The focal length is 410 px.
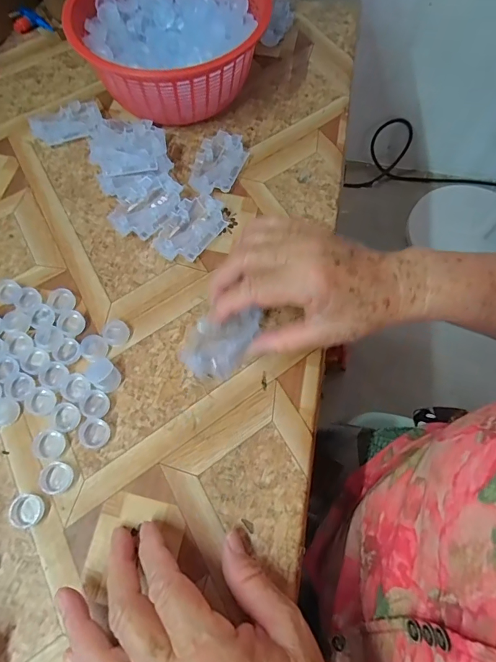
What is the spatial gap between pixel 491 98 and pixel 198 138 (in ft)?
4.499

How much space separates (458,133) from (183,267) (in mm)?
1531

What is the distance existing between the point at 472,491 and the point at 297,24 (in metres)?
0.533

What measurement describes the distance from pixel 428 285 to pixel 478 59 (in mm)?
1342

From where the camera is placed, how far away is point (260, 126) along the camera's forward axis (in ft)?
1.357

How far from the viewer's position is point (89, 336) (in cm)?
31.6

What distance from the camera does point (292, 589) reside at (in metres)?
0.260

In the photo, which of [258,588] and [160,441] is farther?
[160,441]

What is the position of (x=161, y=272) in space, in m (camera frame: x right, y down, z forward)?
(-0.075, -0.051, 0.345)

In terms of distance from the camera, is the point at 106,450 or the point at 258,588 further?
the point at 106,450

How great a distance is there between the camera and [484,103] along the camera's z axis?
4.464 feet

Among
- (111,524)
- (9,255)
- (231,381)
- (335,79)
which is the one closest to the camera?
(111,524)

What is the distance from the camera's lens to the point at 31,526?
0.874 feet

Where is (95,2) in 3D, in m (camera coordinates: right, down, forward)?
(-0.151, -0.325, 0.384)

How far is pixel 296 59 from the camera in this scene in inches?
18.20

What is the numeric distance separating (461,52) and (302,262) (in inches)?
53.68

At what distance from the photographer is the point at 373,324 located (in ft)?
0.934

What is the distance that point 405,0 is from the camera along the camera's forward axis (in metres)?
1.081

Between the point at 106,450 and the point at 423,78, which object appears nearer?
the point at 106,450

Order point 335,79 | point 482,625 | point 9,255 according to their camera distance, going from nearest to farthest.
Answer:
point 482,625 < point 9,255 < point 335,79

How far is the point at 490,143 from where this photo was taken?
1.472 metres

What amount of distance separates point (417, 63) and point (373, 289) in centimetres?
136.4

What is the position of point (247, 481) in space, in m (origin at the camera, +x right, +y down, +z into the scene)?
(-0.001, 0.102, 0.284)
